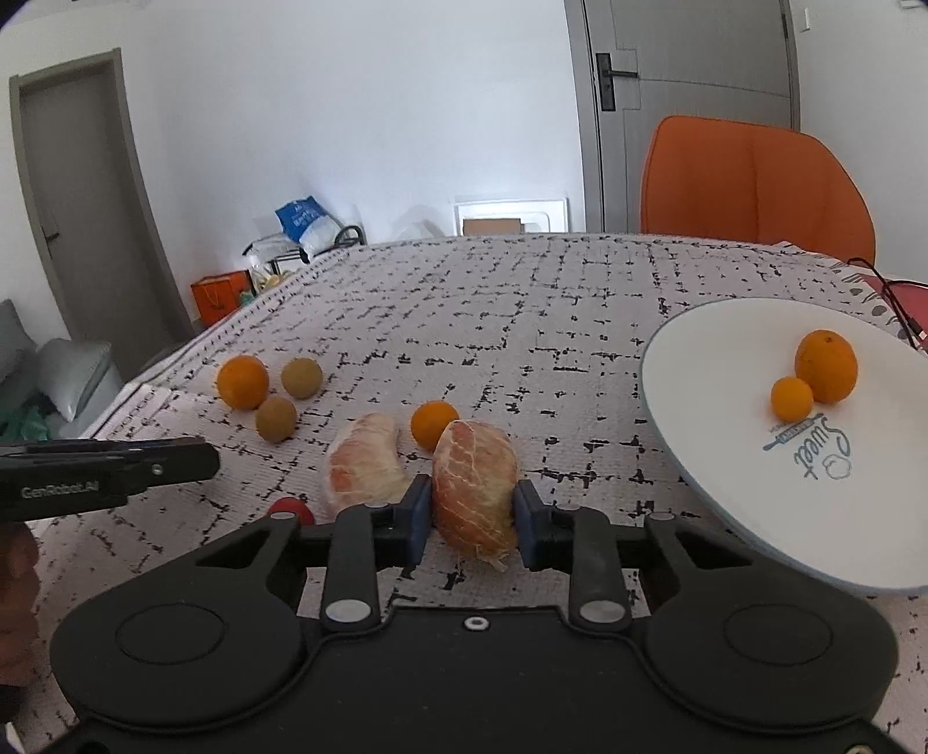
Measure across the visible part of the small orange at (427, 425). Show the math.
Real size: about 2.4 cm
Edge pixels: (416, 441), (446, 402)
Apparent size = sqrt((446 - 416)^2 + (441 - 402)^2) = 49 px
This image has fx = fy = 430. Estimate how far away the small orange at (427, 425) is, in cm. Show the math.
Depth = focal length * real size / apparent size = 430 * 2.4 / 49 = 21.1 cm
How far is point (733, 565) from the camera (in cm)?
6.7
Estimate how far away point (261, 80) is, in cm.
150.4
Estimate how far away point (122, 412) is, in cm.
28.9
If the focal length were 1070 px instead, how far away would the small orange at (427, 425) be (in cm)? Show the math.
Depth = focal length * real size / apparent size = 1070 * 2.4 / 49 = 52.4 cm
